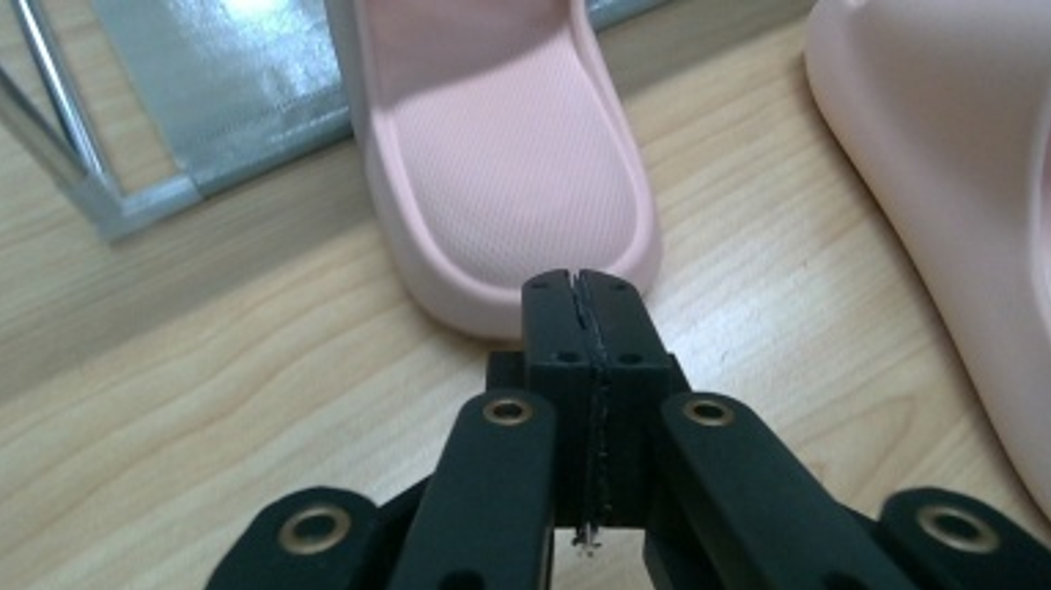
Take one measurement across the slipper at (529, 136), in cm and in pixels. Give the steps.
Physical size ≈ 8.6 cm
Edges: (369, 185), (618, 110)
Size in the image = √((618 − 369)² + (185 − 110)²) = 260 px
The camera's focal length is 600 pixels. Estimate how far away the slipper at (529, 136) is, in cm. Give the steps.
Distance from the camera = focal length × physical size ÷ size in the image = 600 × 8.6 ÷ 260 = 19.8 cm
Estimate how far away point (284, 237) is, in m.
0.21
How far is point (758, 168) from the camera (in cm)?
23.0
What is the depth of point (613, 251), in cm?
17.6
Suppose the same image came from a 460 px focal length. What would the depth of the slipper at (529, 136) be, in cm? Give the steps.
Distance from the camera = focal length × physical size ÷ size in the image = 460 × 8.6 ÷ 260 = 15.2 cm
